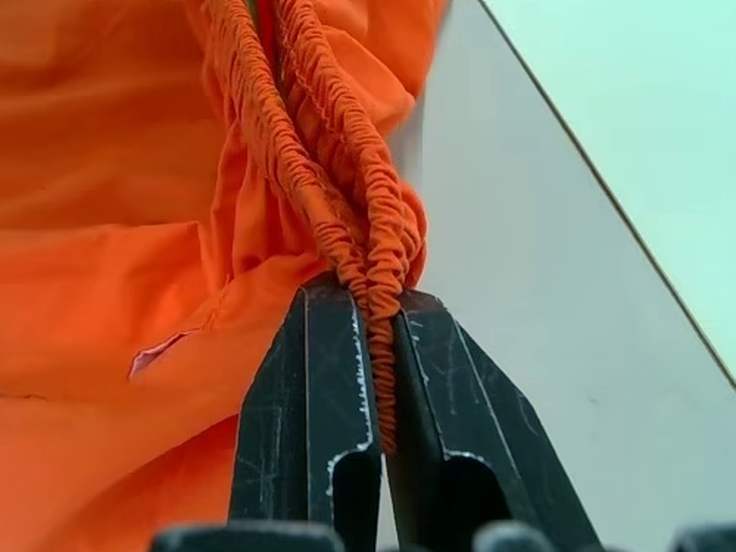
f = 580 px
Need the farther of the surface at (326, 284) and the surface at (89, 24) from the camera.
The surface at (89, 24) is the farther one.
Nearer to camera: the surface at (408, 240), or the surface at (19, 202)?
The surface at (408, 240) is in front.
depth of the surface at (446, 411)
About 6.5 cm from the camera.
